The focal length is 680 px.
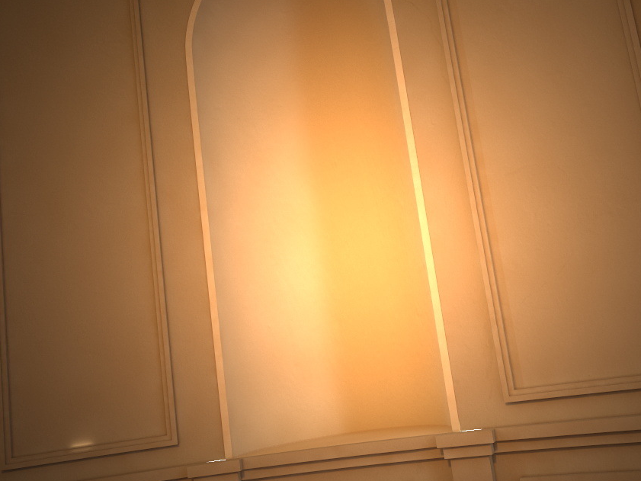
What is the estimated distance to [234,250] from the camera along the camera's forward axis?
10.1 feet

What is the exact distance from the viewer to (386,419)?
306cm

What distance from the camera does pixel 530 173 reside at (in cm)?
247

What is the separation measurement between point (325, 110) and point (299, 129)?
0.53 ft

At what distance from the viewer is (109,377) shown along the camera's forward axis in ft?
9.41

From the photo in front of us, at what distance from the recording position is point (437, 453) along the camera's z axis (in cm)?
250

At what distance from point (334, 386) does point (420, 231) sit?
0.85 m

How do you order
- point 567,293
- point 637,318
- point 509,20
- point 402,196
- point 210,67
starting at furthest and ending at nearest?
1. point 210,67
2. point 402,196
3. point 509,20
4. point 567,293
5. point 637,318

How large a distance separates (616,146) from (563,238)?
0.37 meters

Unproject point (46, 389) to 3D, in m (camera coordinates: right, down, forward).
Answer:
(-1.12, 0.61, 2.86)

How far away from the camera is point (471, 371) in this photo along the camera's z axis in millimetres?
2504

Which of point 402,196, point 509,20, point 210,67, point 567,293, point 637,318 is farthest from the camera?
point 210,67

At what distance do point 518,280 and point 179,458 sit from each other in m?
1.54

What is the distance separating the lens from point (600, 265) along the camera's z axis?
90.6 inches

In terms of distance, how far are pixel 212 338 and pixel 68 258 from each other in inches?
28.0

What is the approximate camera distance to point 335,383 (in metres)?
3.15

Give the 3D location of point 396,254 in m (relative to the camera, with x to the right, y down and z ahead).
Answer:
(0.35, 0.07, 3.08)

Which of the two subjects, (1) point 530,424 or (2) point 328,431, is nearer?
(1) point 530,424

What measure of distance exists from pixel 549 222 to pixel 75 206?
1986mm

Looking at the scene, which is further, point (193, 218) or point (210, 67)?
point (210, 67)

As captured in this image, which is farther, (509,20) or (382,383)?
(382,383)

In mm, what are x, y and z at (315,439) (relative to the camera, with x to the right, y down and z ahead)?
(-20, 902, 3058)

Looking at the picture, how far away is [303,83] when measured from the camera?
3.44 m
